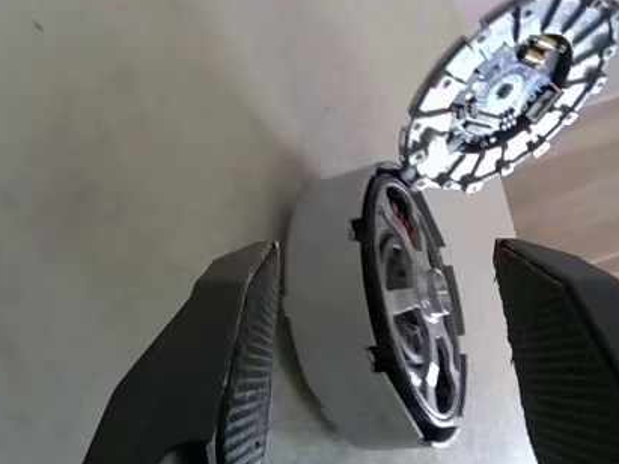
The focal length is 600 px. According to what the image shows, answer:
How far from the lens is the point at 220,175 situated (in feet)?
0.55

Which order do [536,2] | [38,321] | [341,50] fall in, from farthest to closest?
[341,50]
[536,2]
[38,321]

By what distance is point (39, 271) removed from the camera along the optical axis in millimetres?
109

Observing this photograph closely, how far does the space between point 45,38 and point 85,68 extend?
1.1 centimetres

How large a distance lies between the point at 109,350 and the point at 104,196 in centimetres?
3.3

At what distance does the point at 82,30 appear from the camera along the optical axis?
134 millimetres

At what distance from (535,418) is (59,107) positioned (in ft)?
0.35

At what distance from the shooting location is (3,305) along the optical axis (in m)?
0.10

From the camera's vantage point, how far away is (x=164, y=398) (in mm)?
66

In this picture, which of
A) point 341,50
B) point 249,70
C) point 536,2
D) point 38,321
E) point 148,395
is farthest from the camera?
point 341,50

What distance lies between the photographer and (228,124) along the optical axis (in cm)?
18.0

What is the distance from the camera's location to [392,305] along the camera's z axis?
179 millimetres

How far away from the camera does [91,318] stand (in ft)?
0.38

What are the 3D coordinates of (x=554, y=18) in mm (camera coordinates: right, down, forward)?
(65, -56, 152)

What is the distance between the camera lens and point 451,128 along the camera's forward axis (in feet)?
0.58

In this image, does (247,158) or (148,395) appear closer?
(148,395)

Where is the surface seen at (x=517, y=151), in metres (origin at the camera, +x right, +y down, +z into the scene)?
(0.070, -0.027, 0.197)

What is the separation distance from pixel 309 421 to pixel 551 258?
11.1 cm

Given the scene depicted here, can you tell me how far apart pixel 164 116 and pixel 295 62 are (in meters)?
0.09

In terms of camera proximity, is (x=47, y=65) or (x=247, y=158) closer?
(x=47, y=65)

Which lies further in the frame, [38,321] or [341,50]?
[341,50]

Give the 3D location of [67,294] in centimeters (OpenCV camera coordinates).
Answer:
(-4.6, 1.2, 11.3)

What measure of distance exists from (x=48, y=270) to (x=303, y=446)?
0.309ft
